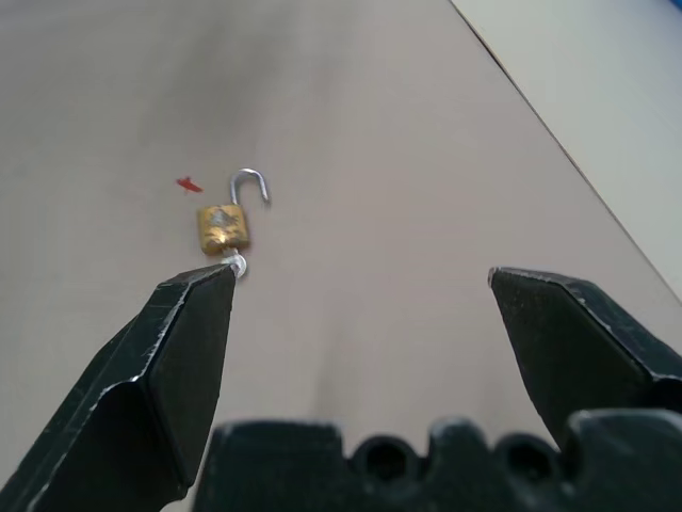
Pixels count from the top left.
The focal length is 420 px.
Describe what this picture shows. A wrist camera looks past two dark gripper fingers at a pale surface, where a small brass padlock with its shackle open and a key in it lies near a small red mark.
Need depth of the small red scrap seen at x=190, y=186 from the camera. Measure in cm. approx. 23.2cm
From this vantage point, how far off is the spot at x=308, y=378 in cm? approx. 18.3cm
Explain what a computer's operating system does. It manages the computer's hardware and lets other programs run on it.
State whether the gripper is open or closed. It is open.
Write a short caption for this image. Padlock on a pale surface
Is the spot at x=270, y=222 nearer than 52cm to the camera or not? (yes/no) yes
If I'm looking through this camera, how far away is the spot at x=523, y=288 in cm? approx. 8.8cm
